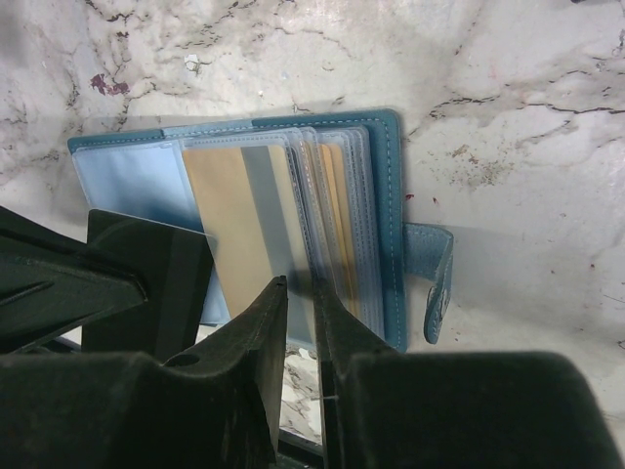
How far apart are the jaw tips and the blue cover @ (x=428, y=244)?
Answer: 5.1 cm
